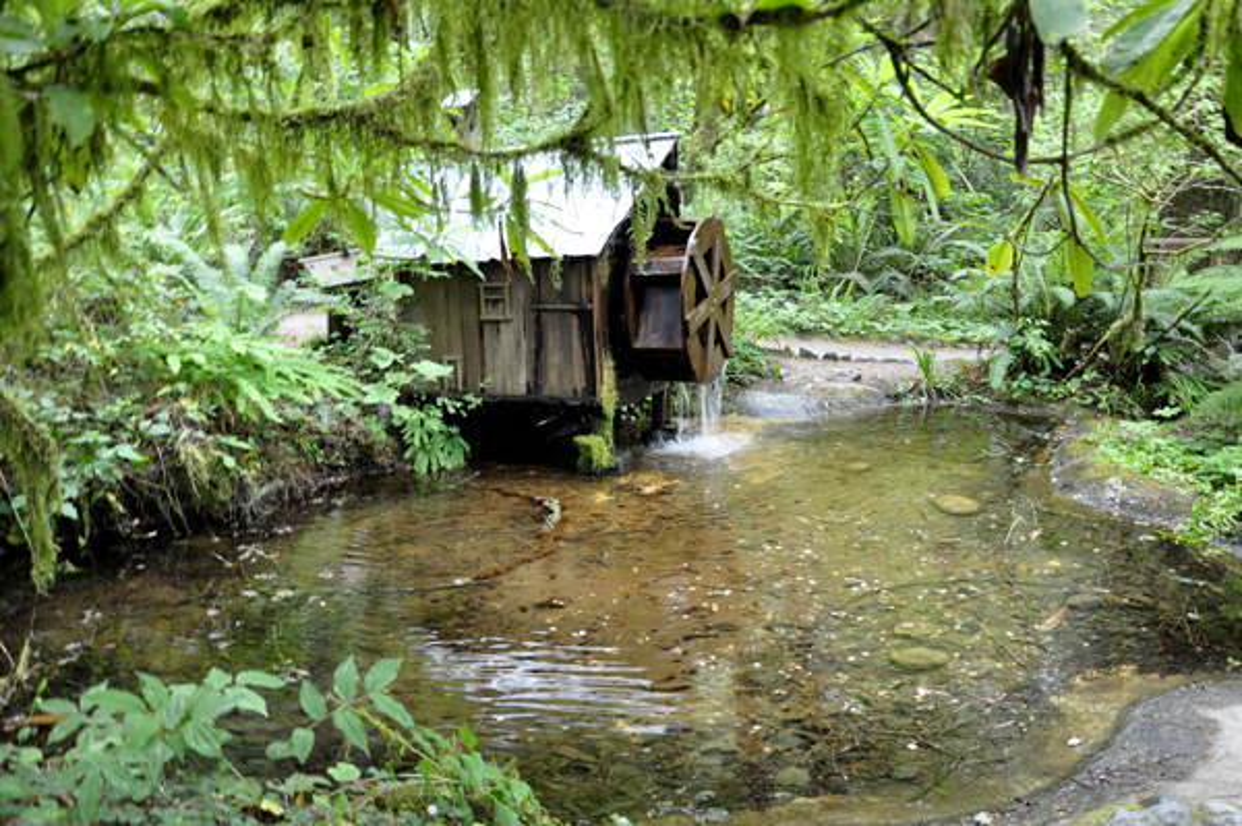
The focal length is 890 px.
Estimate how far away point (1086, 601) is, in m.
5.77
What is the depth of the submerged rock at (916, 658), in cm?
501.6
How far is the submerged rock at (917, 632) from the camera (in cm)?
539.8
